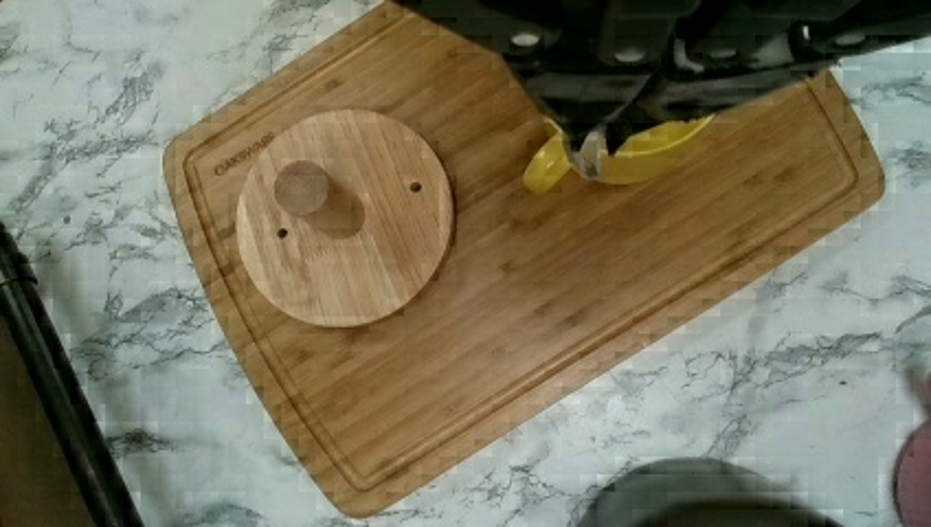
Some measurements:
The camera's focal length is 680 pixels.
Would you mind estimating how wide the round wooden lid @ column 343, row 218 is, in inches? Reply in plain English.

The round wooden lid @ column 343, row 218: about 5.5 in.

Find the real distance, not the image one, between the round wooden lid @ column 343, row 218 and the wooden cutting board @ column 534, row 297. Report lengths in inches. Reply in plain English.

Just about 5.1 in.

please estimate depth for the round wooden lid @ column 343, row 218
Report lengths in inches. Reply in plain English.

15.7 in.

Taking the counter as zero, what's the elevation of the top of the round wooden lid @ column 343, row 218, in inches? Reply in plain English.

It reaches 4.3 in.

